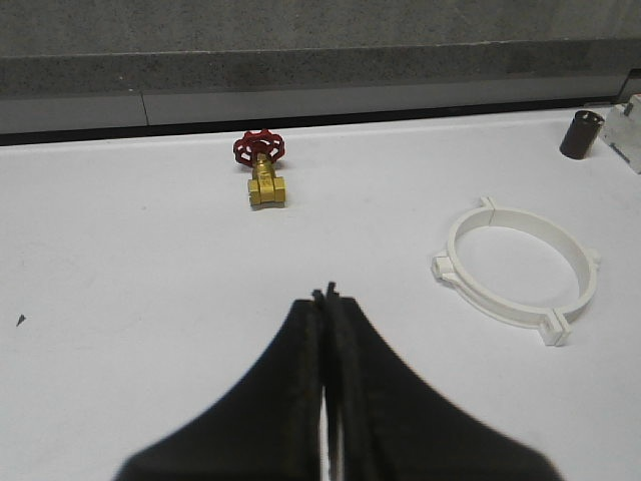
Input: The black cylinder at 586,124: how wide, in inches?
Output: approx. 1.1 inches
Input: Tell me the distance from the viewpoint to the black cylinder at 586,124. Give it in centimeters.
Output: approx. 52.5 centimeters
